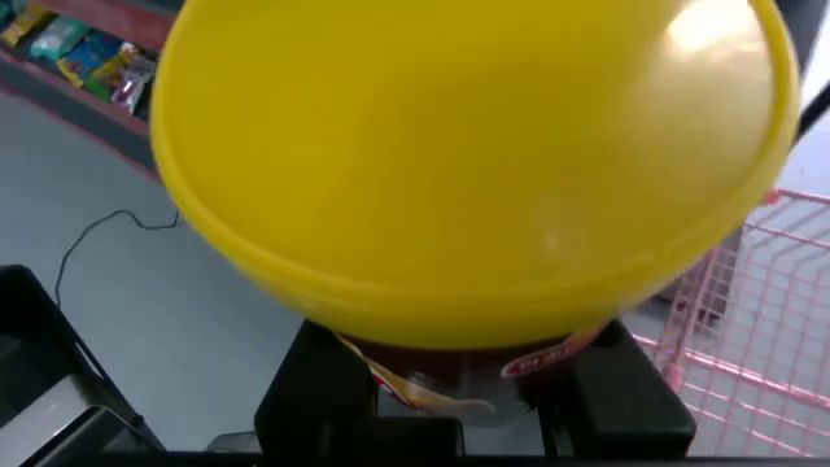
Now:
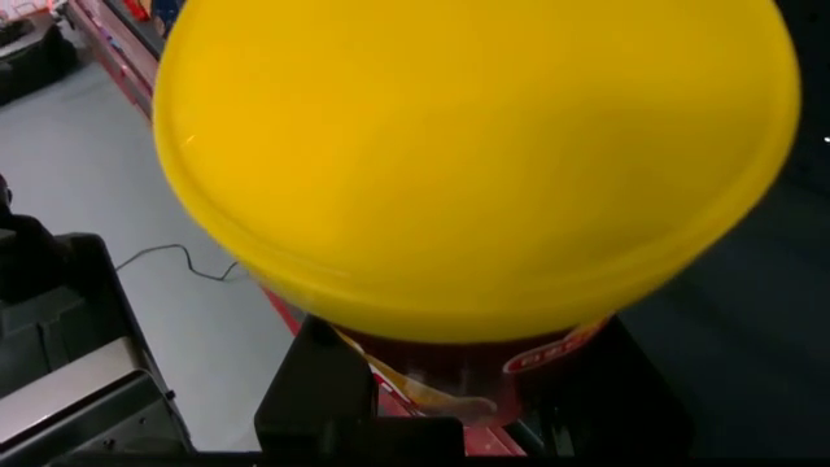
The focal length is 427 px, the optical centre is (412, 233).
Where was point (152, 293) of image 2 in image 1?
[115, 257]
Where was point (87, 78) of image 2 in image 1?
out of view
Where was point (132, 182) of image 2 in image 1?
[52, 169]
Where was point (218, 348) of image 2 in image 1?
[194, 278]
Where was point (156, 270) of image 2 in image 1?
[110, 237]
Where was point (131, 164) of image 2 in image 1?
[43, 153]
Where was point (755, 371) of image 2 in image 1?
out of view
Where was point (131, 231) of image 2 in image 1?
[71, 212]
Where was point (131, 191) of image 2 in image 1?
[55, 177]
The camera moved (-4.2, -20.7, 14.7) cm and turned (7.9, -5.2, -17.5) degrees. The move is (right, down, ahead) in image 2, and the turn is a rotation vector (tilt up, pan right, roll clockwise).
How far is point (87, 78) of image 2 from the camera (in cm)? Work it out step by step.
Match in image 1: out of view, so can't triangulate
Estimated depth ~ 218.3 cm
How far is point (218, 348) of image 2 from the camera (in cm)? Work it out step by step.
Match in image 1: (194, 278)
Lens distortion: small
With the camera's turn undone = (194, 278) rotated by (-7.9, 5.2, 17.5) degrees = (226, 274)
Shift in y = 274 - 348 = -74 px
Pixels from centre = 274 - 233 = 41 px
Depth = (focal length * move down - pixels from centre * move ahead) / shift = (427 * (-20.7) - 41 * 14.7) / (-74) = (-8838.9 - 602.7) / (-74) = -9441.6 / (-74) = 127.6 cm
